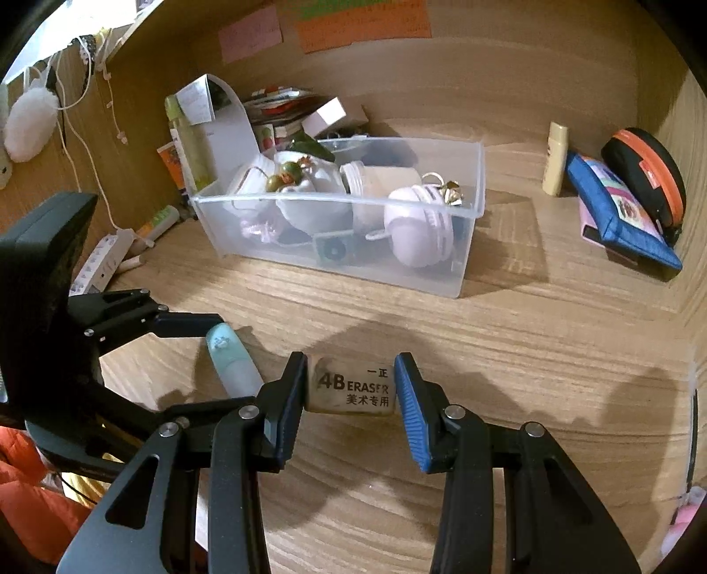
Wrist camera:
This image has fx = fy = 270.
[INFO] farther from viewpoint pixel 162,179 vs pixel 280,277: Pixel 162,179
[INFO] pixel 220,433 camera distance: 6.5 cm
[INFO] wooden worktop position in the image: 552,353
